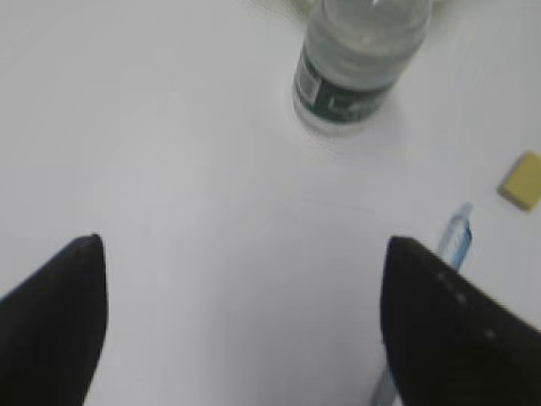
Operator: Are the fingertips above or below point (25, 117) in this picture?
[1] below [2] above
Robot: 1
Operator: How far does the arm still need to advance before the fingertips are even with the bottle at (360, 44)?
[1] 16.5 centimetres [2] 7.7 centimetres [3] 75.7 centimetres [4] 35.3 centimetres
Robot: 1
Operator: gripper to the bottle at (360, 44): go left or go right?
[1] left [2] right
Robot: 2
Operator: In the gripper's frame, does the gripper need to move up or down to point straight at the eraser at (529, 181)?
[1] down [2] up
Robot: 1
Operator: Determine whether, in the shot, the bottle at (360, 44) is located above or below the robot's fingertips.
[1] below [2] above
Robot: 2
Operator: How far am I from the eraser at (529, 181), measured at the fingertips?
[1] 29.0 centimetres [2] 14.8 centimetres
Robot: 1
